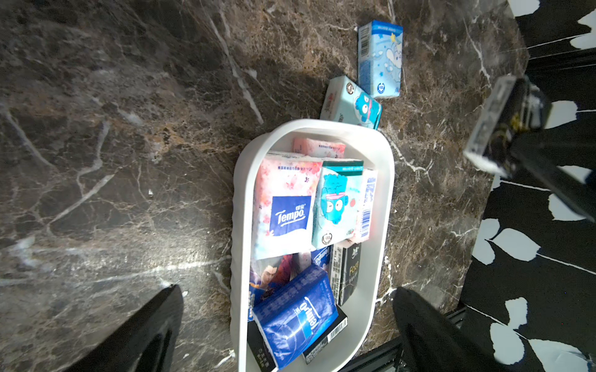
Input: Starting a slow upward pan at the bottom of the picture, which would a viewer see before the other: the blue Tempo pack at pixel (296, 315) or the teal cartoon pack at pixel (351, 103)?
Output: the blue Tempo pack
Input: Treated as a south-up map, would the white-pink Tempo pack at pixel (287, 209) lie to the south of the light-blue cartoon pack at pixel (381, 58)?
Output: no
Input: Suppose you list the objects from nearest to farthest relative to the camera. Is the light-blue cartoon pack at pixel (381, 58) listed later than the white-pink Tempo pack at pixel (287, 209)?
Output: yes
